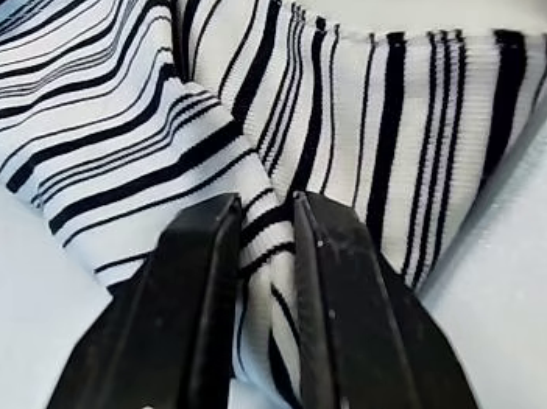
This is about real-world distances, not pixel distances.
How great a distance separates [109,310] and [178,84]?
0.068 metres

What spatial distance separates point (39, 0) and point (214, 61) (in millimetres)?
78

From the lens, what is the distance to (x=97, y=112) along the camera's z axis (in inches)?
5.28

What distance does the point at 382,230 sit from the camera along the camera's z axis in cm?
9.3

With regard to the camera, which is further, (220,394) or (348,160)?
(348,160)

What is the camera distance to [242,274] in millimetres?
97

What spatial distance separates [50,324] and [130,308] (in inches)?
3.66

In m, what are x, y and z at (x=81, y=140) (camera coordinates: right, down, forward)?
(-0.054, -0.018, 0.133)

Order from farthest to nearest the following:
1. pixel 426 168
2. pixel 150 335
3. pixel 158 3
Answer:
pixel 158 3
pixel 426 168
pixel 150 335

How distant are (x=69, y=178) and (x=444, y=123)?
3.86 inches

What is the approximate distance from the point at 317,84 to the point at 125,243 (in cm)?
6.1

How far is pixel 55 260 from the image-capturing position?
0.148 meters

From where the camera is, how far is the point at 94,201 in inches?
4.88

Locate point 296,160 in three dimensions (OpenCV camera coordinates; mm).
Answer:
(5, -10, 105)

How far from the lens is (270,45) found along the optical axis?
0.116m

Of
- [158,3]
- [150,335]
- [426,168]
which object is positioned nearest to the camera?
[150,335]

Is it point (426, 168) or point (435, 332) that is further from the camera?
point (426, 168)

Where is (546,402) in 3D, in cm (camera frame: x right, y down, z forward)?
(4.9, 3.5, 8.5)

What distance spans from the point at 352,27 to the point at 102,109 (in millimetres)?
74

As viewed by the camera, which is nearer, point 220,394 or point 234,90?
point 220,394

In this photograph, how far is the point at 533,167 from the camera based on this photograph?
94 mm

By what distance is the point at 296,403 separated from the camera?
0.305 ft

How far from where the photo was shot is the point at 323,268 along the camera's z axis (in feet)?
0.228
